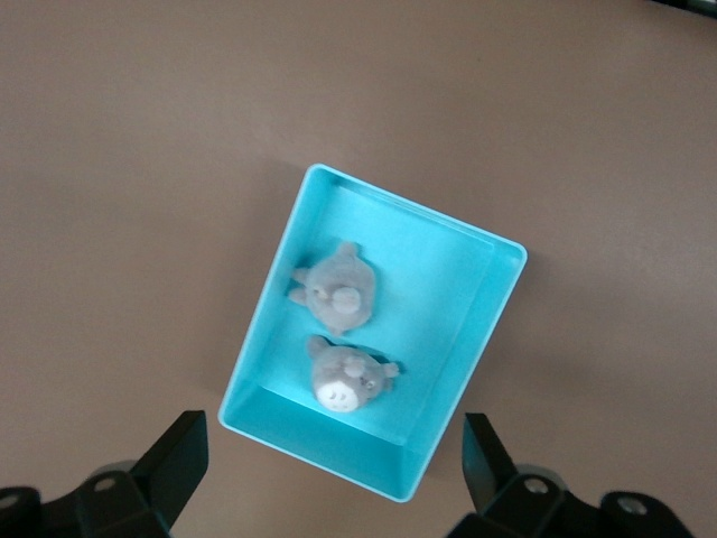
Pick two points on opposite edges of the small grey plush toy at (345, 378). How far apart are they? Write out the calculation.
Actual size ≈ 7.7 cm
Edges: (333, 411), (356, 350)
Apparent size = sqrt((356 - 333)^2 + (411 - 350)^2) = 65 px
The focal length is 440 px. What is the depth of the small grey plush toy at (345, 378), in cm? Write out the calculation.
Distance = focal length * actual size / apparent size = 440 * 7.7 / 65 = 52.1 cm
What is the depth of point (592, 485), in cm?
57.8
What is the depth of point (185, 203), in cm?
57.1
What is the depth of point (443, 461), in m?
0.594
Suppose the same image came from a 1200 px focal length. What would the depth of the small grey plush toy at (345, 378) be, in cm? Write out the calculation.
Distance = focal length * actual size / apparent size = 1200 * 7.7 / 65 = 142.2 cm
